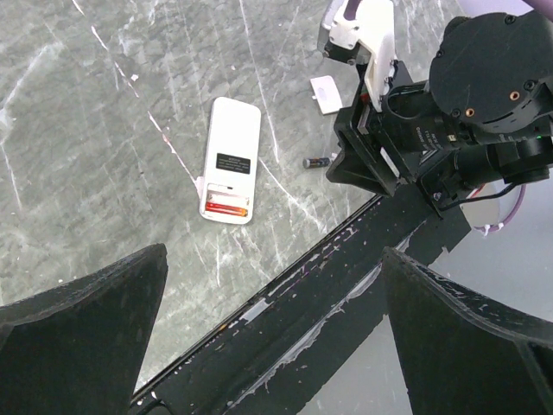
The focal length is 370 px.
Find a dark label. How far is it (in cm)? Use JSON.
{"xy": [231, 163], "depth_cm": 38.8}
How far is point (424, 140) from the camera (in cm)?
29.1
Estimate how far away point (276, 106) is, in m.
0.45
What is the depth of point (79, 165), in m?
0.34
